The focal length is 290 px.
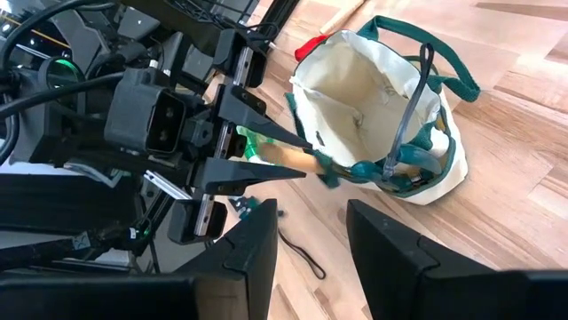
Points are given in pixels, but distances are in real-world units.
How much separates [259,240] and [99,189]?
3545mm

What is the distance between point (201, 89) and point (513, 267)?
1.688 meters

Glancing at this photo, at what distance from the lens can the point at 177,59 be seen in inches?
41.20

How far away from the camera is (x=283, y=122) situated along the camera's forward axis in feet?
1.936

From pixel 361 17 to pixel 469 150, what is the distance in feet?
1.069

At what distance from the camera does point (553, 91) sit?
302mm

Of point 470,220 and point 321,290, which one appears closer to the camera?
point 470,220

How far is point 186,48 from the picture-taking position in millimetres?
1078

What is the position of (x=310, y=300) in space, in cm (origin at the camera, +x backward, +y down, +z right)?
(-42.2, 20.6, 3.0)

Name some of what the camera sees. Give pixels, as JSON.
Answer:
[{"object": "black loop handle", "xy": [410, 106]}]

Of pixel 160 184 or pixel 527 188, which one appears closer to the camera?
pixel 527 188

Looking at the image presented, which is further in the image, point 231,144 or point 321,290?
point 321,290

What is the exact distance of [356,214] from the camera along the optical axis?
92 millimetres

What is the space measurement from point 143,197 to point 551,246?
11.923 feet

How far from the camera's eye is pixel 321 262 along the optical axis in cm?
42.9

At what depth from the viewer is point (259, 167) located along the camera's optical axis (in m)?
0.230

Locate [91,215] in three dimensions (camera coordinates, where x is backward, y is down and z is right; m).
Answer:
(-2.619, 0.506, -1.821)

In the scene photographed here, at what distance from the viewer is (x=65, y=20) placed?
1.096ft
